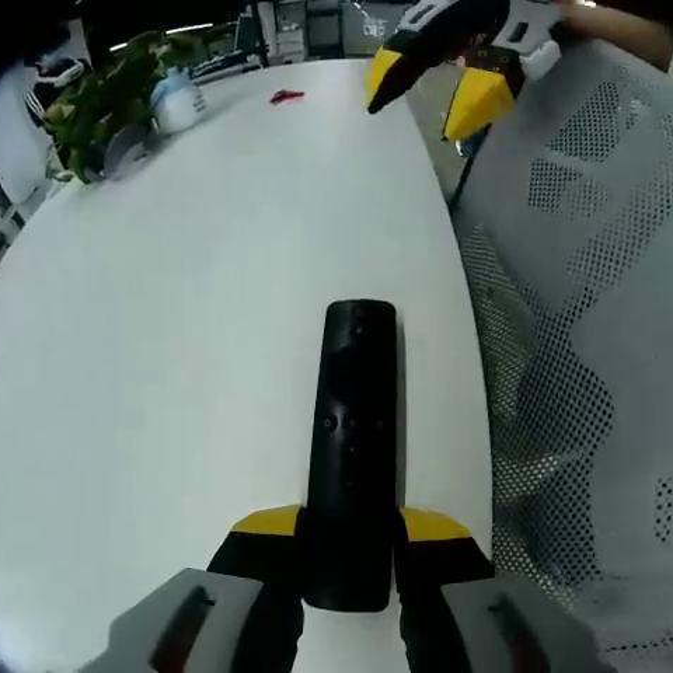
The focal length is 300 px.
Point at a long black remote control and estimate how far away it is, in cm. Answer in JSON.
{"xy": [348, 518], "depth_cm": 10.5}
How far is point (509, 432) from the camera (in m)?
0.15
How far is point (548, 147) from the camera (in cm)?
12.0
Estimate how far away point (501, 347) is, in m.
0.17
